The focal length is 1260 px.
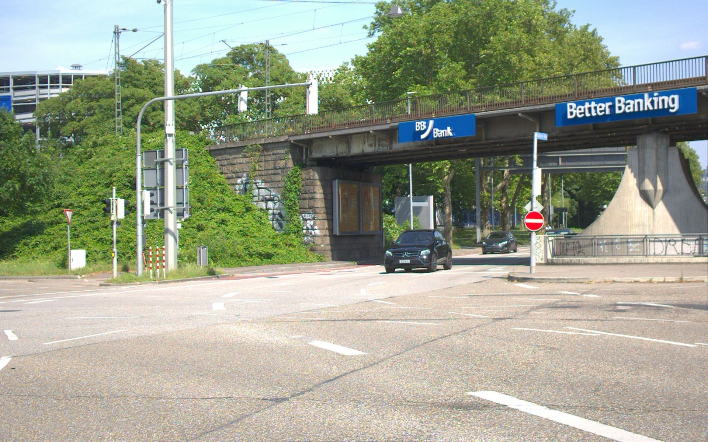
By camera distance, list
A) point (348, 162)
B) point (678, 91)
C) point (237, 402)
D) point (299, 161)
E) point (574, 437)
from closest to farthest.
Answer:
1. point (574, 437)
2. point (237, 402)
3. point (678, 91)
4. point (299, 161)
5. point (348, 162)

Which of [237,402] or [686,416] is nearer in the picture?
[686,416]

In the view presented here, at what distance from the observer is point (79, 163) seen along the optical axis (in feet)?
234

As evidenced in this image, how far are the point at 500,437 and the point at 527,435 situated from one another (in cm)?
16

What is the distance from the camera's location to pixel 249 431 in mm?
8227

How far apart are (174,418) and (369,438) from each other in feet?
5.48

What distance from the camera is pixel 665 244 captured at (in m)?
42.8

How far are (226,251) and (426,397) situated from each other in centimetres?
4982

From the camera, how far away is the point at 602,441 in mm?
7648

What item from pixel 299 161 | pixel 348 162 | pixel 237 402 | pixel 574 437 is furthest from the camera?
pixel 348 162

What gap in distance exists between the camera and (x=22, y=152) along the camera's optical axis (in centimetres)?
6065

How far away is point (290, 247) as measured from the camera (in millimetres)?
60731

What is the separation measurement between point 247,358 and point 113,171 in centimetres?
5812

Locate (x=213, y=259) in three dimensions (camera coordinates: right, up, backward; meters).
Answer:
(-5.29, -1.62, -48.50)

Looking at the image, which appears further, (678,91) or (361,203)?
(361,203)

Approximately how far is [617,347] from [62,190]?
5381cm

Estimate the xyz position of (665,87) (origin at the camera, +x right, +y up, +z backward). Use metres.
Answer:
(11.27, 4.59, -45.34)

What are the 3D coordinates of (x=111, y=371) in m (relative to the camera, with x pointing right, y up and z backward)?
(-2.20, -1.41, -11.58)

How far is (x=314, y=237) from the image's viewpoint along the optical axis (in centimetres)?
6355

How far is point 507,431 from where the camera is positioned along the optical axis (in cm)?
805

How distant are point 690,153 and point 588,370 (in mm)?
37011

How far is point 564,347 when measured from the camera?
1287 centimetres

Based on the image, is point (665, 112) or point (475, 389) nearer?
point (475, 389)
